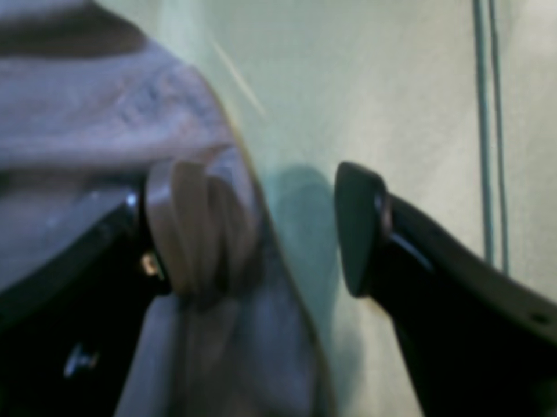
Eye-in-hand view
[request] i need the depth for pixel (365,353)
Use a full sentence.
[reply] From the viewpoint of this photo, pixel (365,353) is 4.6 in away.
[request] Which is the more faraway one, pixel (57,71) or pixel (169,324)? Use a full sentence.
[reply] For pixel (57,71) versus pixel (169,324), the deeper object is pixel (57,71).
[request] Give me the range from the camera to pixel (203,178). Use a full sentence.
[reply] Measured from the camera, pixel (203,178) is 4.0 in away.
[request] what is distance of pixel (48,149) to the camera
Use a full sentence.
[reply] The distance between the lens and pixel (48,149) is 4.0 in.
